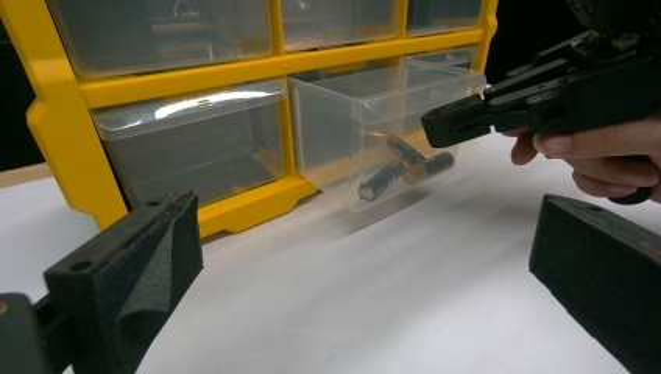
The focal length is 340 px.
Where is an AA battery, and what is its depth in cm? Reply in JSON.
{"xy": [373, 189], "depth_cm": 23.3}
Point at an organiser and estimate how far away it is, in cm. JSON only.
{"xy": [368, 156], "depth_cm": 21.8}
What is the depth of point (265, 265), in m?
0.229
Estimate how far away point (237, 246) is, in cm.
24.7
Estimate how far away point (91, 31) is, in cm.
16.7
